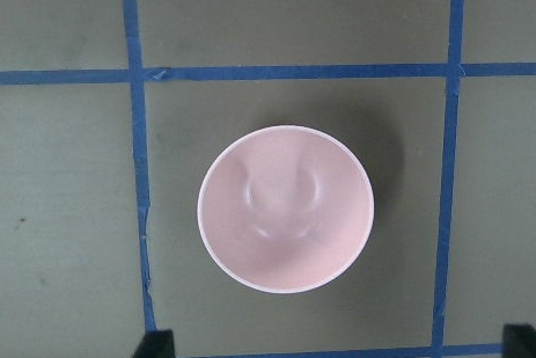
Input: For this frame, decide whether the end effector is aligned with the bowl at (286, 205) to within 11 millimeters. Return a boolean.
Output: False
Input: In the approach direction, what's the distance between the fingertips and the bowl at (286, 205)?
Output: 256 millimeters
